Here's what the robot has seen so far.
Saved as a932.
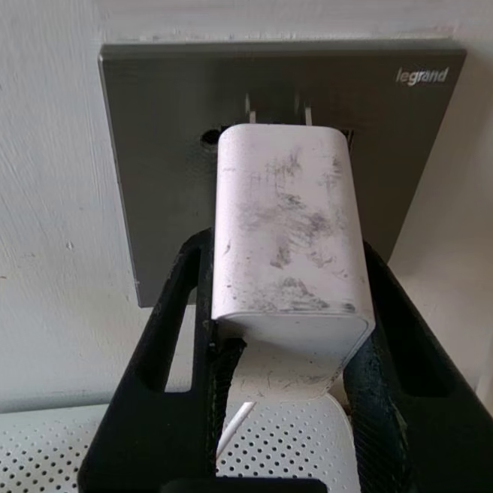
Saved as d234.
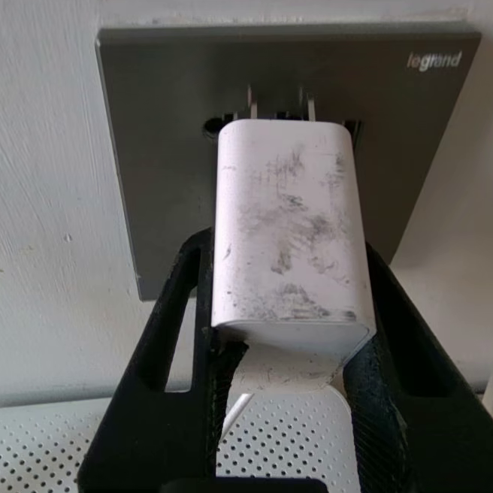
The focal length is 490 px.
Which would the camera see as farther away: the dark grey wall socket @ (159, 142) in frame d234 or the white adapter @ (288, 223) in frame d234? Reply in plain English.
Between the dark grey wall socket @ (159, 142) in frame d234 and the white adapter @ (288, 223) in frame d234, the more distant from the lens is the dark grey wall socket.
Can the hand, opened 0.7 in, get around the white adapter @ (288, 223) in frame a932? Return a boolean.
false
